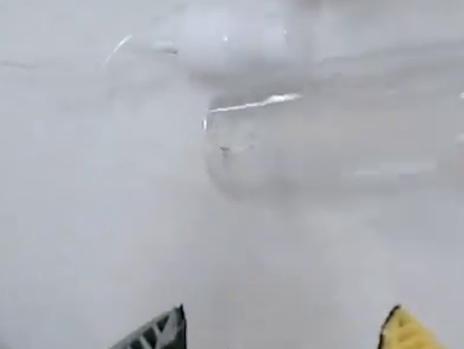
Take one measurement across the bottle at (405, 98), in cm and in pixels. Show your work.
Actual span ≈ 4.5 cm
Opposite edges: (402, 48), (412, 187)
Apparent span = √((412 − 402)² + (187 − 48)²) = 139 px
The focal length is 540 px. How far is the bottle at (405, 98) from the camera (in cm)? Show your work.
Distance = focal length × actual span / apparent span = 540 × 4.5 / 139 = 17.5 cm
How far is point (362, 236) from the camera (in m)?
0.20
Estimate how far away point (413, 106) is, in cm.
17.4
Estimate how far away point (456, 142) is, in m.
0.17
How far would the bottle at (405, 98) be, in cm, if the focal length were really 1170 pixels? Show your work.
Distance = focal length × actual span / apparent span = 1170 × 4.5 / 139 = 37.9 cm
